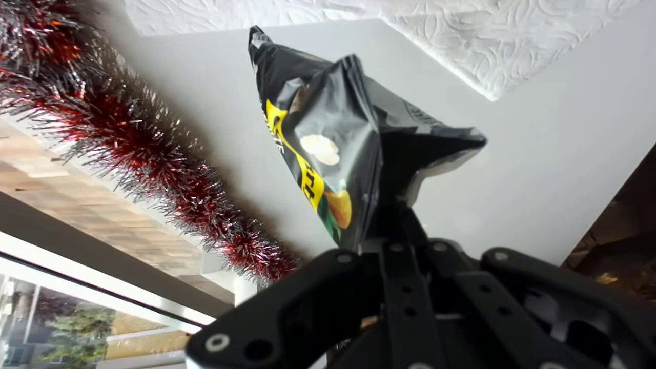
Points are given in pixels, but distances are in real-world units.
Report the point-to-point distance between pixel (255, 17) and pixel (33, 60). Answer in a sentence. That's roughly 15.7 centimeters.
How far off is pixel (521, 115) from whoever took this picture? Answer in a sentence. I'd say 41.4 centimeters.
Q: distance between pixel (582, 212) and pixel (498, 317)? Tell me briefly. Around 67.2 centimeters.
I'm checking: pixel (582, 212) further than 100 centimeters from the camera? nope
